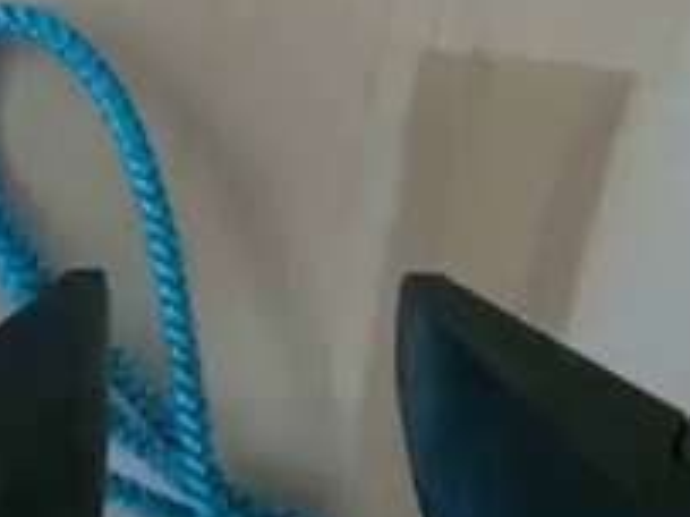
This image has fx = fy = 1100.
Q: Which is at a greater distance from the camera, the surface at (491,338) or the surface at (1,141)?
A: It would be the surface at (1,141).
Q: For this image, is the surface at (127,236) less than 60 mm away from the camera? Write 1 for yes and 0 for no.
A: 0
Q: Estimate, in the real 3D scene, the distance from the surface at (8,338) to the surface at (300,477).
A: ~78 mm
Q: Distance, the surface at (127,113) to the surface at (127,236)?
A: I'd say 19 mm.
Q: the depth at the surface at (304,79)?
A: Looks like 144 mm.
